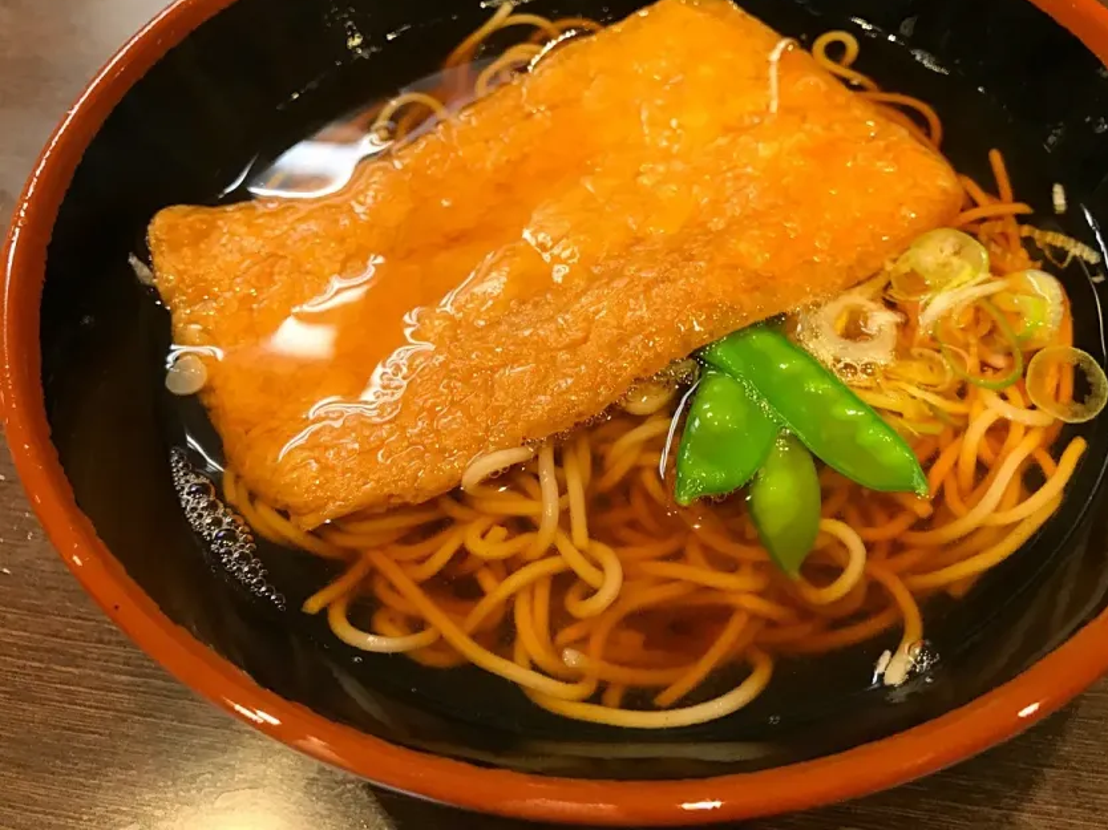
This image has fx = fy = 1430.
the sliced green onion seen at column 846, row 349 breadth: 1.6 centimeters.
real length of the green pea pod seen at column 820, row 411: 3.7 centimeters.
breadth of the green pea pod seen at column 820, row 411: 1.0 centimeters.
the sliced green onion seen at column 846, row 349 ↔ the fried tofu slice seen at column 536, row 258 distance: 5.0 centimeters.
